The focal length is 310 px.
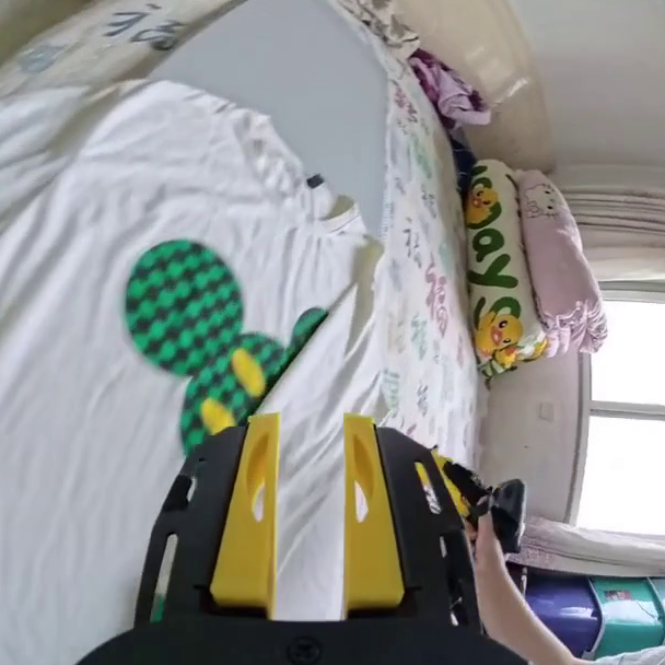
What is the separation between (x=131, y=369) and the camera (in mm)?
207

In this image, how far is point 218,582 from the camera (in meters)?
0.049

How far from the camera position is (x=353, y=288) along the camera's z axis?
47.0 centimetres

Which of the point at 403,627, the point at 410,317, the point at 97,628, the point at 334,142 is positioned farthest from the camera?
the point at 410,317

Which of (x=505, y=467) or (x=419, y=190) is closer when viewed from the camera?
(x=419, y=190)

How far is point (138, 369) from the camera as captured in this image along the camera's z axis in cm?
21.2

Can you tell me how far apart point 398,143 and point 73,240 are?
2.783 ft

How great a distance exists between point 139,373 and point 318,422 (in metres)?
0.223

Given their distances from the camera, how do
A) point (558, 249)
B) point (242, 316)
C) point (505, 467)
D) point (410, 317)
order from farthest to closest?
point (505, 467) → point (558, 249) → point (410, 317) → point (242, 316)

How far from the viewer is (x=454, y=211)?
1.195m

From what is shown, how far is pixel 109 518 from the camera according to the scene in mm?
163

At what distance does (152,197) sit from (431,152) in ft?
3.694

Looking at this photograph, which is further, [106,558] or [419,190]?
[419,190]

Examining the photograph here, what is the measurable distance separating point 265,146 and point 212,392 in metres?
0.308

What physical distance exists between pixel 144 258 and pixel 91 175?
0.090m

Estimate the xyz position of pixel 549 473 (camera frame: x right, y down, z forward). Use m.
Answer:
(1.147, 0.645, 1.251)

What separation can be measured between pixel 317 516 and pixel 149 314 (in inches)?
12.56

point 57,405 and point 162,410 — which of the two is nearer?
point 57,405

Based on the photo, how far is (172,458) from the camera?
0.219 metres

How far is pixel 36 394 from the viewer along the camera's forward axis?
0.476 ft

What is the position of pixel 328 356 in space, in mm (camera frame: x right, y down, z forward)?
(-5, 30, 397)

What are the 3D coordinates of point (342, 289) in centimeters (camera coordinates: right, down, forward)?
(1.5, -6.3, 45.2)

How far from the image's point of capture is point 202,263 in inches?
10.79
